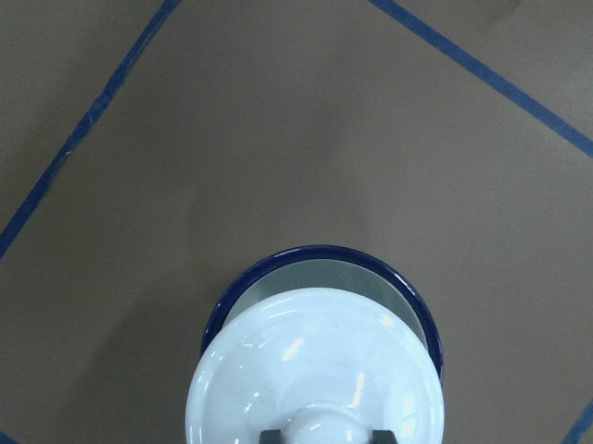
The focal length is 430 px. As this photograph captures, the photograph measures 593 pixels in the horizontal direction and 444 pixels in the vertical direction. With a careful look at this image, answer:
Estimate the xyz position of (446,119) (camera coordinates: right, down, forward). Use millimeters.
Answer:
(102, -71, 292)

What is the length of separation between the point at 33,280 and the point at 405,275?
0.252m

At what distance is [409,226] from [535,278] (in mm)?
94

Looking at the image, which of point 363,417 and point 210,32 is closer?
point 363,417

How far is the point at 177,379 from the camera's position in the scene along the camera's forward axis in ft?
0.953

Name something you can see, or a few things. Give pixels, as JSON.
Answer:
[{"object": "white knobbed lid", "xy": [320, 371]}]

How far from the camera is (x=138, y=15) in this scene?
291 millimetres

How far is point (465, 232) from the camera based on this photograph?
0.961ft

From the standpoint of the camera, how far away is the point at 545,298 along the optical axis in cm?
29.4

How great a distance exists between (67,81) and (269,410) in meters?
0.256

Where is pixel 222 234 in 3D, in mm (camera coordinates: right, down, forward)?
(-50, 7, 292)

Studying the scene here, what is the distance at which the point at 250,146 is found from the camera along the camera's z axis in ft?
0.957

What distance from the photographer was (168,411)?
11.42 inches

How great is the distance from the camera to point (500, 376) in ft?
0.963

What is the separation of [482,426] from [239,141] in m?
0.256

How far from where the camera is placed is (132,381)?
290 millimetres
